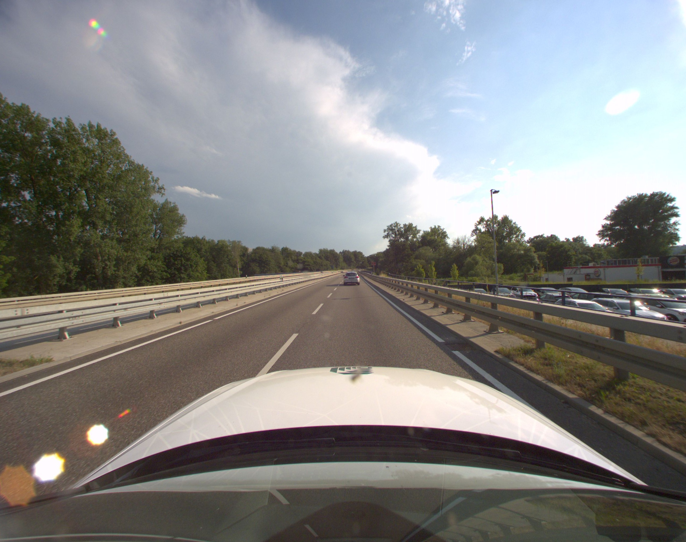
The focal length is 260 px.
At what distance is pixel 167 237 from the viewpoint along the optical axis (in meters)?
72.5

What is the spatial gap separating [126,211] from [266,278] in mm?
31672

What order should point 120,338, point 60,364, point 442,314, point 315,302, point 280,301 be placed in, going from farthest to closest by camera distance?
1. point 280,301
2. point 315,302
3. point 442,314
4. point 120,338
5. point 60,364

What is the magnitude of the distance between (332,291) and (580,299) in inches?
716

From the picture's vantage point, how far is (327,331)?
7.00 metres

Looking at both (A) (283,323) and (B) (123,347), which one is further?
(A) (283,323)

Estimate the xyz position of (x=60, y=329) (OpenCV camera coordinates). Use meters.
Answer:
(-6.21, 1.27, 5.56)

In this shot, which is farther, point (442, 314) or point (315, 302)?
point (315, 302)

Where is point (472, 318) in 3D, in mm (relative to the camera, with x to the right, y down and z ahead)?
(3001, 1164, 6184)

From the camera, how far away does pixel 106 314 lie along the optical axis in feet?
21.7

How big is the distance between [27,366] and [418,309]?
1007cm

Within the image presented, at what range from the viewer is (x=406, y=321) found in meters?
8.15

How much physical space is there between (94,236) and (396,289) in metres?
58.4

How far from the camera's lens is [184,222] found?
237ft

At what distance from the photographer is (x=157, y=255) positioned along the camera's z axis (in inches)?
2441

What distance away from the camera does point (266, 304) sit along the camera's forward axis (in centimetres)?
1337

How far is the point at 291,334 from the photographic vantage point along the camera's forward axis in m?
6.78

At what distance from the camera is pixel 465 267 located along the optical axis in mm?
73957

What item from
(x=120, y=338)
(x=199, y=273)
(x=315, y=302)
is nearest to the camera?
(x=120, y=338)

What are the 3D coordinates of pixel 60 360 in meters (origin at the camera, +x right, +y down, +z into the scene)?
(-5.38, 1.67, 4.82)

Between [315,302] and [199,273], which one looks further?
[199,273]

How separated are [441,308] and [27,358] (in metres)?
10.8

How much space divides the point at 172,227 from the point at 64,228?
24.7m
